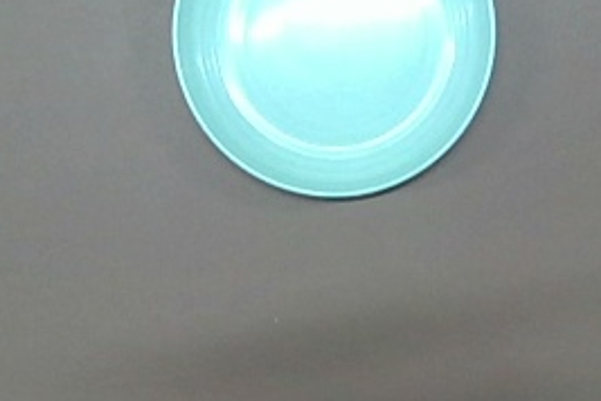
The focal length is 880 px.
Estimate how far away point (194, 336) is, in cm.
58.1
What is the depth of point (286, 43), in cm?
55.0
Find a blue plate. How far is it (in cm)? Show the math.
Pixel: (334, 25)
Endpoints: (174, 33), (494, 33)
Apparent size = 494 − 174 = 320 px
True size ≈ 19.6 cm
Distance = focal length × true size ÷ apparent size = 880 × 19.6 ÷ 320 = 53.9 cm
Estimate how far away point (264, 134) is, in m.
0.553
